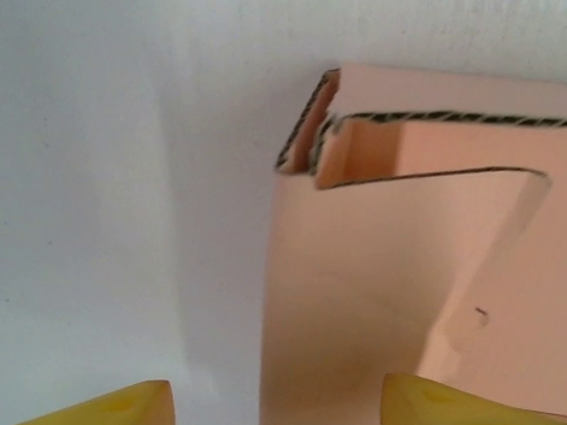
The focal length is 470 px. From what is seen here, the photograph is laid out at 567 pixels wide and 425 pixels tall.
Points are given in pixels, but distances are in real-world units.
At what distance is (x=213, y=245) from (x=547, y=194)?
0.267ft

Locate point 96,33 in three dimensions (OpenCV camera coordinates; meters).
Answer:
(-0.040, -0.038, 0.100)

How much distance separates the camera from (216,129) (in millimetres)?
110

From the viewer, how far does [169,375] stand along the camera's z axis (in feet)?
0.53

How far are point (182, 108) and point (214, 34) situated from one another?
19mm

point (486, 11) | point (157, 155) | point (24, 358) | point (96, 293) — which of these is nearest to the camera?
point (486, 11)

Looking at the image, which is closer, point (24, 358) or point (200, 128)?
point (200, 128)

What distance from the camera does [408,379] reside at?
8.6 cm

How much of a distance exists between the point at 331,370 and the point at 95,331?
0.09 metres

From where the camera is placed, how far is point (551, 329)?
0.13 meters

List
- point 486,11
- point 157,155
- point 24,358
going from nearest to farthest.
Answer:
point 486,11 → point 157,155 → point 24,358

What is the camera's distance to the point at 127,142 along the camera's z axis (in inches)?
4.49

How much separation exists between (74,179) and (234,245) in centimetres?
4.6

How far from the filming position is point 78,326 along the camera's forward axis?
0.15 meters

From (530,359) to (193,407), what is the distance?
0.375ft

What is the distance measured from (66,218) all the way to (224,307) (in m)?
0.05

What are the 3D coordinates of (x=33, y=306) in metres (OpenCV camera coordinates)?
(-0.083, 0.031, 0.151)

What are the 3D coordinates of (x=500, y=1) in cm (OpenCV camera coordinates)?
(4.0, -3.9, 9.0)

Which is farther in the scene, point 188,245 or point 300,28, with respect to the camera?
point 188,245

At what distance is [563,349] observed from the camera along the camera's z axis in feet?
0.44

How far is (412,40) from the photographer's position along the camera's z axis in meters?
0.10

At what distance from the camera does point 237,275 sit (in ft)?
0.44
